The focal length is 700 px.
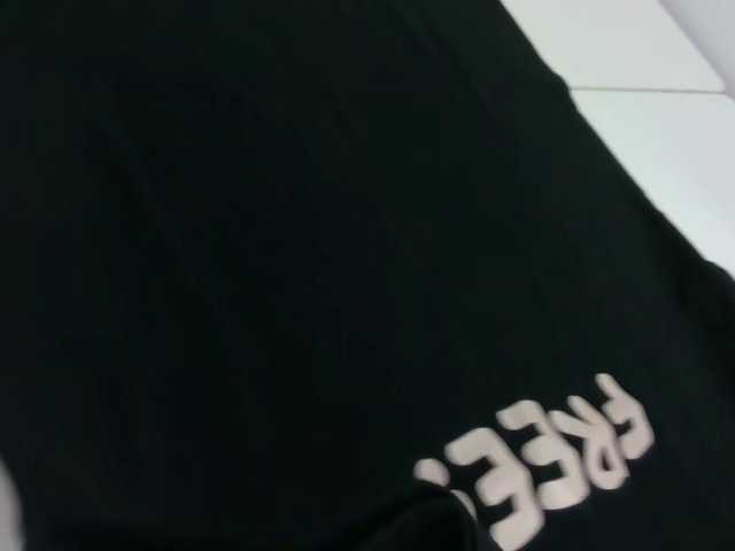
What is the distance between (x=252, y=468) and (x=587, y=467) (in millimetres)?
185

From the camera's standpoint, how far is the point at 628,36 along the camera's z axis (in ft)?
2.51

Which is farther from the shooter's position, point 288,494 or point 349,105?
point 349,105

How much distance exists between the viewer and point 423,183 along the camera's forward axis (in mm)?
424

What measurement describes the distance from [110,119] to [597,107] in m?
0.45

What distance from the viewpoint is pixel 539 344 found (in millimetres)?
397

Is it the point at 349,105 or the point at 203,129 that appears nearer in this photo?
the point at 203,129

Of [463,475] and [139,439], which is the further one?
[463,475]

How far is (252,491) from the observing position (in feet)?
0.85

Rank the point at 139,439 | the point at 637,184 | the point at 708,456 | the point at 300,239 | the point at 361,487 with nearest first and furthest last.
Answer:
the point at 139,439 < the point at 361,487 < the point at 300,239 < the point at 708,456 < the point at 637,184

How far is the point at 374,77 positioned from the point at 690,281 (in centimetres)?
27.2

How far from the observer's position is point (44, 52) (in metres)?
0.33

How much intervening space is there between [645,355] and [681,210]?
20.7 centimetres

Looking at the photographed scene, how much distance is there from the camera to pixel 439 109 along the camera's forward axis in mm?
478

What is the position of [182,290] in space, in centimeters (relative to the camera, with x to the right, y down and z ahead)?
(-7.4, 0.5, 29.2)

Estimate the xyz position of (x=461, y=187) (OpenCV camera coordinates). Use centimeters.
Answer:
(6.4, -5.9, 44.3)

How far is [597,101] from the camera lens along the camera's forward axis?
63.1 cm

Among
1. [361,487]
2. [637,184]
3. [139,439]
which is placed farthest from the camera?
[637,184]

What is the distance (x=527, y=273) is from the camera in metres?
0.43

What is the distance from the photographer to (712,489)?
0.40 metres

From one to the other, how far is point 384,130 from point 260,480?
24.4cm

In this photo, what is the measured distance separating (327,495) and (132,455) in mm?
77

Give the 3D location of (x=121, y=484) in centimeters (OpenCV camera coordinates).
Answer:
(-8.0, 6.9, 23.6)
